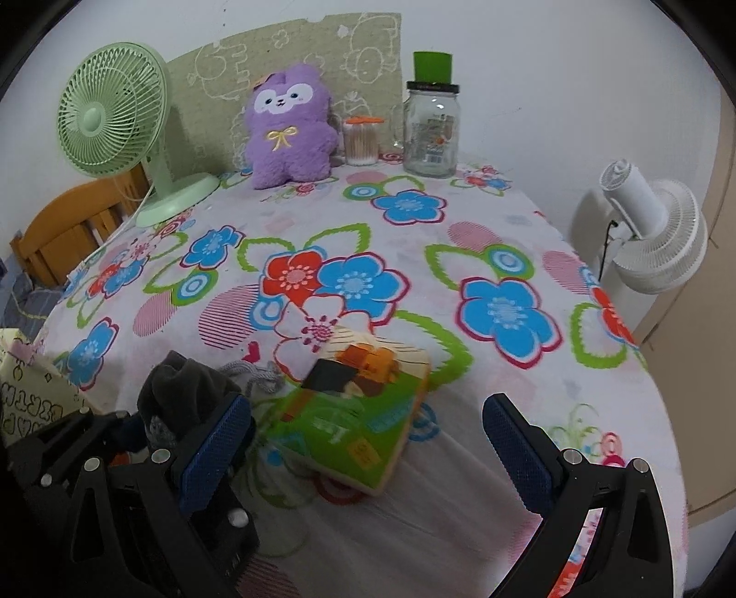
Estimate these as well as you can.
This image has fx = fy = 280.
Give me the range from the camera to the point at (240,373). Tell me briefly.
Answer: 0.160 meters or so.
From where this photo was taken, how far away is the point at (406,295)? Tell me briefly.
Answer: Close to 0.198 meters.
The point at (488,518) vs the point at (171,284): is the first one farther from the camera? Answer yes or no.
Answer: no
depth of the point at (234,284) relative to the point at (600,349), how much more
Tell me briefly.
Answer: About 0.065 meters further away.
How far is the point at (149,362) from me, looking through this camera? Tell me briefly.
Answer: About 0.166 meters from the camera.
